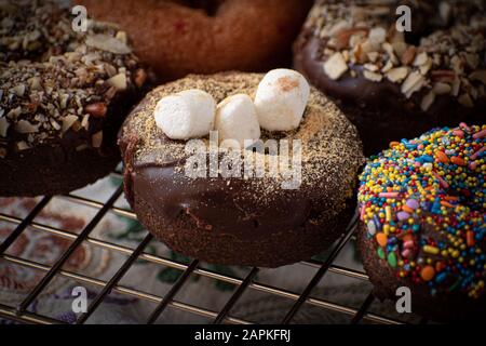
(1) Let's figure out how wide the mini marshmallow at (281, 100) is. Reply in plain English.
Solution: The width of the mini marshmallow at (281, 100) is 1.4 cm.
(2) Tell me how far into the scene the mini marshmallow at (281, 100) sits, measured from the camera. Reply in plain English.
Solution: Judging by eye, the mini marshmallow at (281, 100) is 29.2 cm from the camera.
